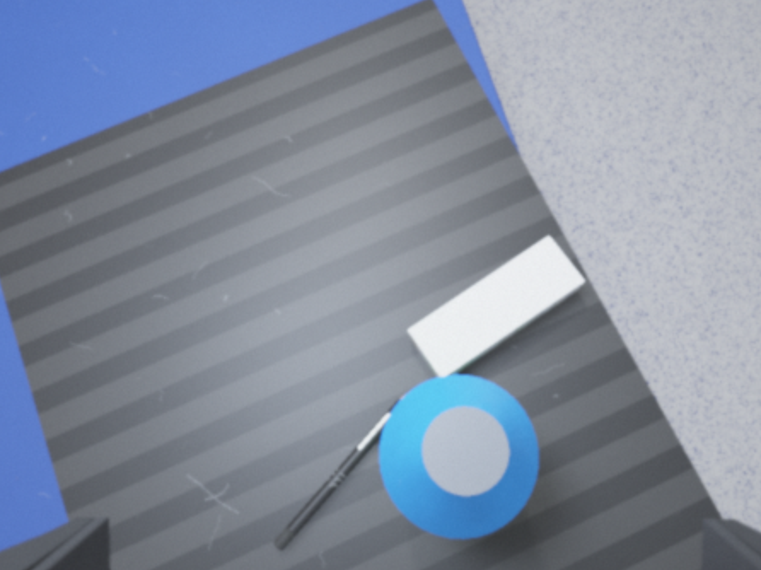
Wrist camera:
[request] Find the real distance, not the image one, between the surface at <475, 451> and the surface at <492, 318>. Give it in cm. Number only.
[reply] 19.4
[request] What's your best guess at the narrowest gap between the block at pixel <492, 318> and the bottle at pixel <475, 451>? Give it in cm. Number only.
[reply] 1.4
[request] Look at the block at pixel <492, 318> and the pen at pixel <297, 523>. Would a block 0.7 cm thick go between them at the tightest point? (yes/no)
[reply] Yes.
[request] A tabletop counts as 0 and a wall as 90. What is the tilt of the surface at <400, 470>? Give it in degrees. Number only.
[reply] 61
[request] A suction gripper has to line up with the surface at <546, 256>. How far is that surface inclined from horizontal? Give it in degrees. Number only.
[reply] 0
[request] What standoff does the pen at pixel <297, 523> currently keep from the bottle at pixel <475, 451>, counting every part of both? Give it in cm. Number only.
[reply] 0.8
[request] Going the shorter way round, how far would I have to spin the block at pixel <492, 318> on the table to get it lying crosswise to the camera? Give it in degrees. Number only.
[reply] 33
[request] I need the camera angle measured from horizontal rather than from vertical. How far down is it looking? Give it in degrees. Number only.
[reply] 73
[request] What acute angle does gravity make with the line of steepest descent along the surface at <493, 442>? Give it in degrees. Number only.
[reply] 90
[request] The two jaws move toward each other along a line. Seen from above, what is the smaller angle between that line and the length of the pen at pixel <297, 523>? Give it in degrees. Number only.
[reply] 49
